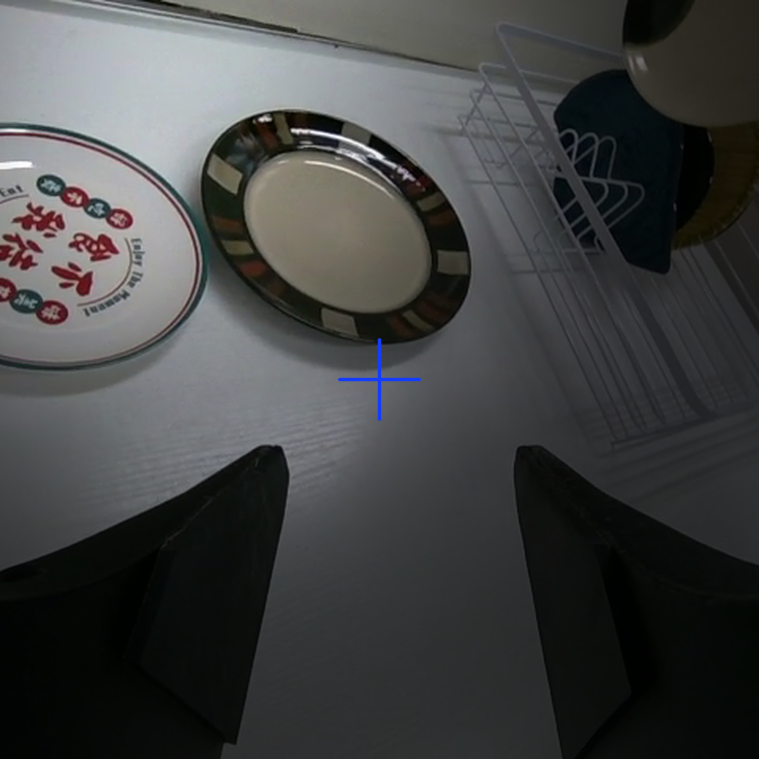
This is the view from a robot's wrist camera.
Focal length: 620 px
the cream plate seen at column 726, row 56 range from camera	0.386 metres
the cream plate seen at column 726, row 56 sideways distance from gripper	Right: 0.199 metres
